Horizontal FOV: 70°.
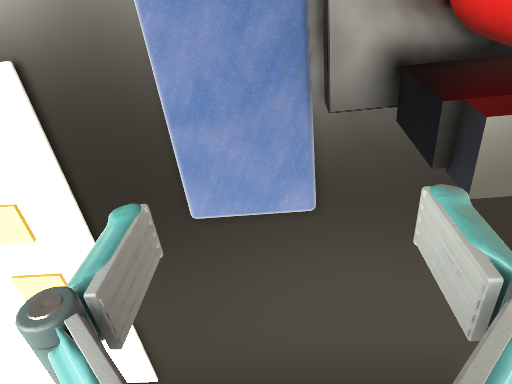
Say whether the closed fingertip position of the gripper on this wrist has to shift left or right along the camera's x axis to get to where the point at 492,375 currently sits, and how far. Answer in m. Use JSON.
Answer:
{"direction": "right", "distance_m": 0.035}

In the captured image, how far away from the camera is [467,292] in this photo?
97 millimetres

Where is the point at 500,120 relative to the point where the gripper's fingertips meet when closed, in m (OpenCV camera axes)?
(0.102, -0.043, 0.031)

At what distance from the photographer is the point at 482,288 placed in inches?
3.53

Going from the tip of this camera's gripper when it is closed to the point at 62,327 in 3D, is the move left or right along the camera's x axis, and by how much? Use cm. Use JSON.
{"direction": "left", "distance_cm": 5.8}

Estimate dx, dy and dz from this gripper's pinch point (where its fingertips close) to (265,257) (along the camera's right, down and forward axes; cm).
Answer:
(0.0, 5.9, 25.0)

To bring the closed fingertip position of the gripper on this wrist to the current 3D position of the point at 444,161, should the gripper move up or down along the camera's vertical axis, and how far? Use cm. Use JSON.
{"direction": "up", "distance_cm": 2.8}

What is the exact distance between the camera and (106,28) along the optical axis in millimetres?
270

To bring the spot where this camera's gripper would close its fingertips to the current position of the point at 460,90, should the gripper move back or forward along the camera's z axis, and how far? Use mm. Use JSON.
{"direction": "forward", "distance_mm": 62}

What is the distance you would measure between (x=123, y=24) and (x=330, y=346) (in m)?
0.42

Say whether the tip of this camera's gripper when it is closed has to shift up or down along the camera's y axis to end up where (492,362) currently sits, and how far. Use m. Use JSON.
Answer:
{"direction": "down", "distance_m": 0.022}

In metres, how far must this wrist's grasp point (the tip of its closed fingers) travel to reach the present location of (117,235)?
0.06

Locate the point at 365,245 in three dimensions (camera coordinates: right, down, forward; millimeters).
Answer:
(112, 55, 371)

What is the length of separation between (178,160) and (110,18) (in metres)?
0.12

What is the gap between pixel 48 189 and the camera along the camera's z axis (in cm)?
34.3

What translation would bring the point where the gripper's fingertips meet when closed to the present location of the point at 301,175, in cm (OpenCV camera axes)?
(3.0, -2.5, 18.1)

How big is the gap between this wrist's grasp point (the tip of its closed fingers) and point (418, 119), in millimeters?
139

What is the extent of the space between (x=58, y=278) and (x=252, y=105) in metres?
0.29

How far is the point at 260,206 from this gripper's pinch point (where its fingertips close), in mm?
200

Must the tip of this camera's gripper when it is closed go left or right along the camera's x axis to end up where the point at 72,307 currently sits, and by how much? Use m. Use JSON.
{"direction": "left", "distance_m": 0.057}
